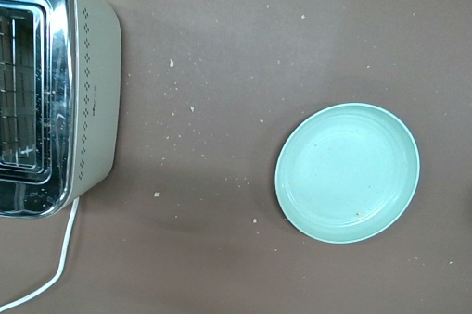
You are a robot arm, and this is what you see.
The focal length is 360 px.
To reach the blue plate at pixel (347, 166), the toaster at pixel (13, 56) would have to move horizontally in the image, toward the right.
the depth move for the toaster at pixel (13, 56) to reach the blue plate at pixel (347, 166), relative to the camera, is farther
Sliding the toaster at pixel (13, 56) over to the blue plate at pixel (347, 166) would move it in the image in this vertical direction: down.
